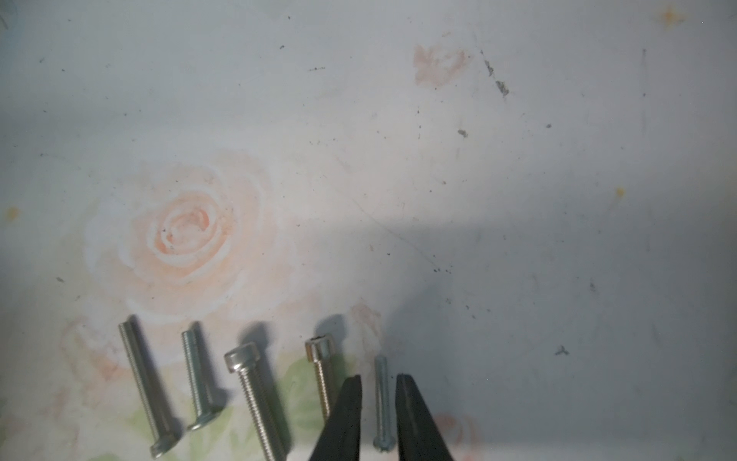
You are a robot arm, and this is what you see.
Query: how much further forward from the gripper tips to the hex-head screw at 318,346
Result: about 1.6 cm
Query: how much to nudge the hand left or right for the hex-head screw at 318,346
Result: left by 2.3 cm
